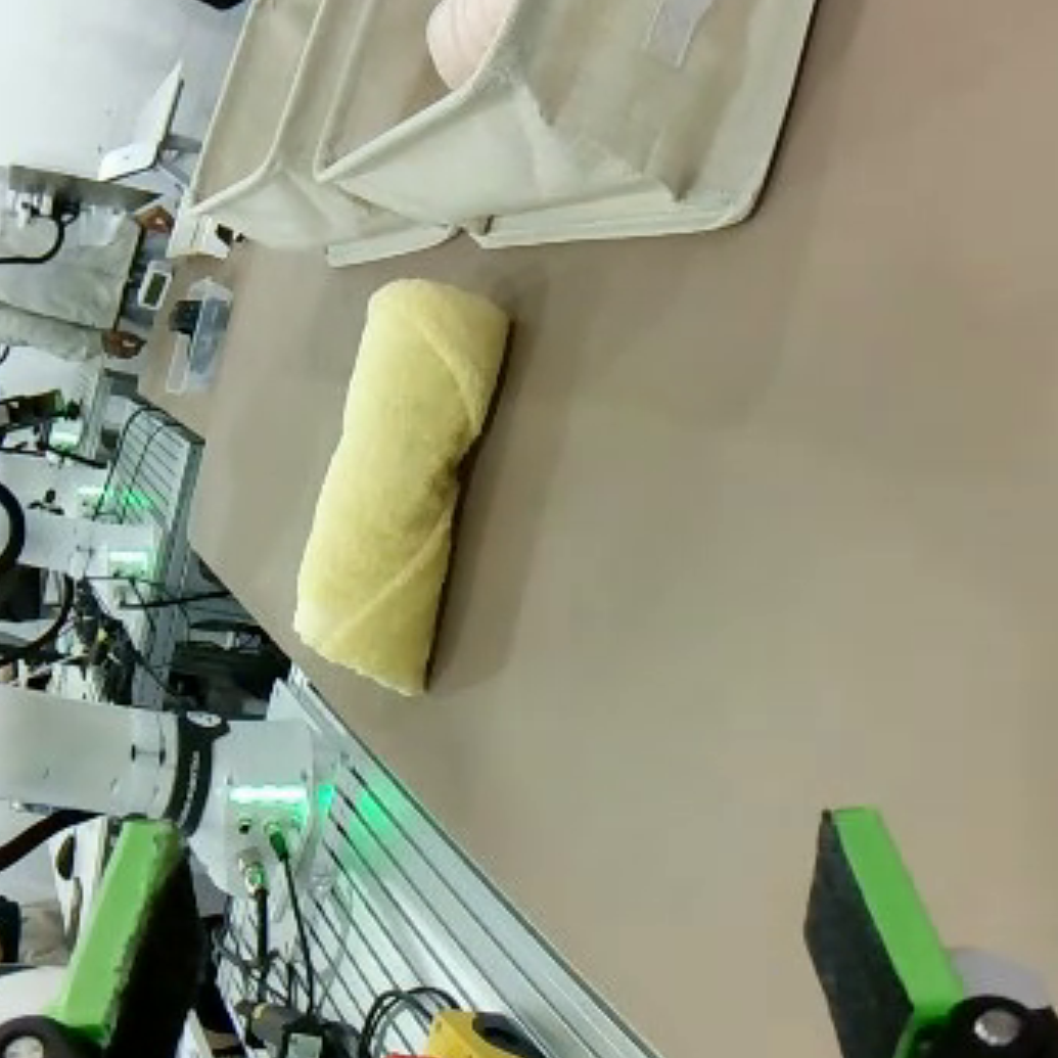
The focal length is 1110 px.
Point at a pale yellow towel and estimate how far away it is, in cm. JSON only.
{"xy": [403, 489], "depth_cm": 58.5}
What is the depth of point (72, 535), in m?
2.166
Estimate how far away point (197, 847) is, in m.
1.063
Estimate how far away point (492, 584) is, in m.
0.582
